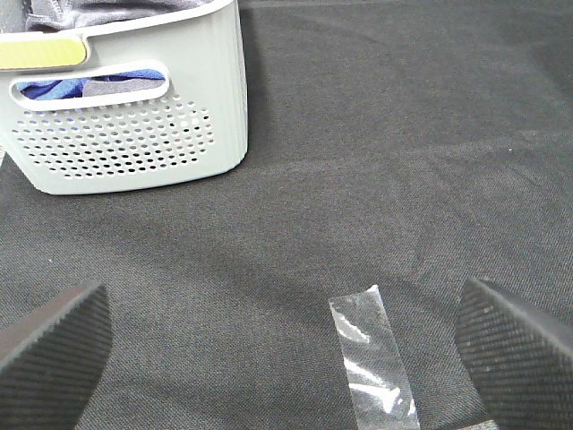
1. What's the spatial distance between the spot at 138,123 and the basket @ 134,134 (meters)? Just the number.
0.015
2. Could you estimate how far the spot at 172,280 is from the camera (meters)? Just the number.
0.399
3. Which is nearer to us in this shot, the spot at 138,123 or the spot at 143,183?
spot at 138,123
